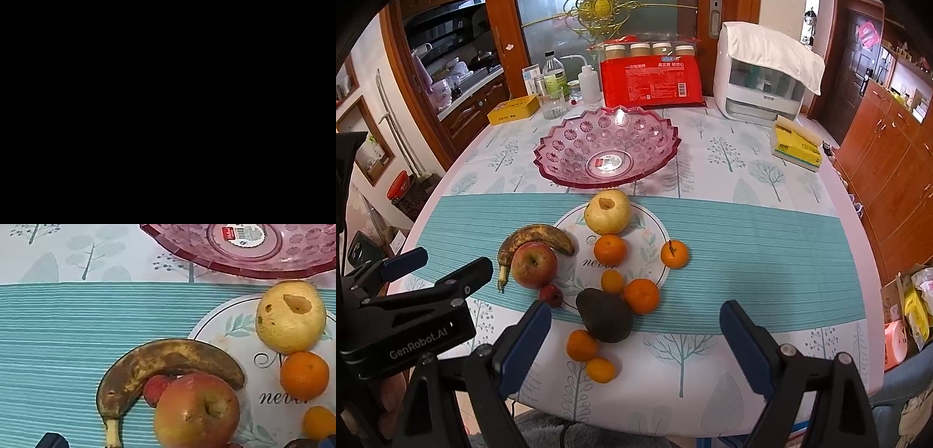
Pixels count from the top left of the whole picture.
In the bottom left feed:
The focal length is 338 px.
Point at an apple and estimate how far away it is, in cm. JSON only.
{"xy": [197, 414], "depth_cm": 23.6}
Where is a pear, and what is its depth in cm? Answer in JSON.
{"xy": [291, 316], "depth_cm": 28.9}
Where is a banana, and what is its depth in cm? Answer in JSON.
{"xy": [158, 368], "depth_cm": 29.5}
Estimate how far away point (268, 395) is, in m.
0.31
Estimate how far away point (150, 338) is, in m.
0.34
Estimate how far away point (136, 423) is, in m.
0.29
